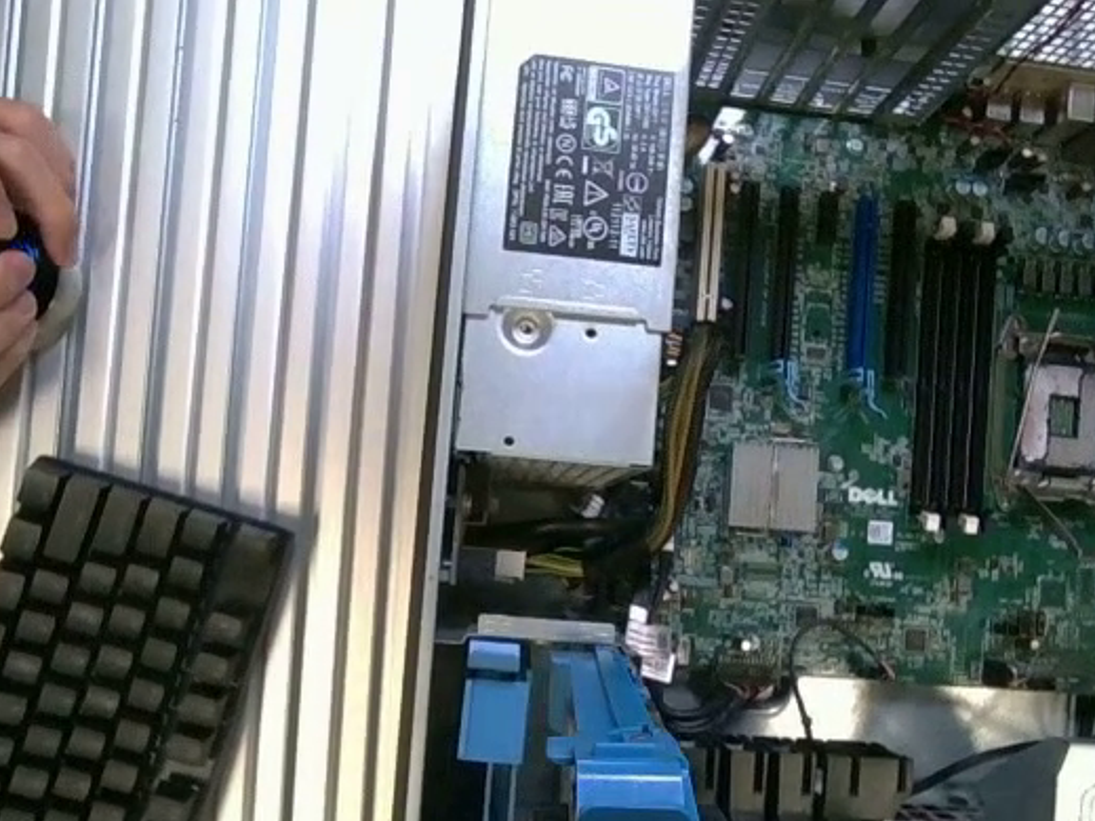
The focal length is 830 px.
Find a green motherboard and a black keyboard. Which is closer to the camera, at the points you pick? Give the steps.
Green motherboard: pixel (1022, 573), depth ≈ 42.3 cm
Black keyboard: pixel (91, 706), depth ≈ 37.0 cm
Depths: 37.0 < 42.3
Closer to the camera: black keyboard
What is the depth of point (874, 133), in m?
0.423
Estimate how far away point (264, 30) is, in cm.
42.4
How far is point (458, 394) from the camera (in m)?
0.256
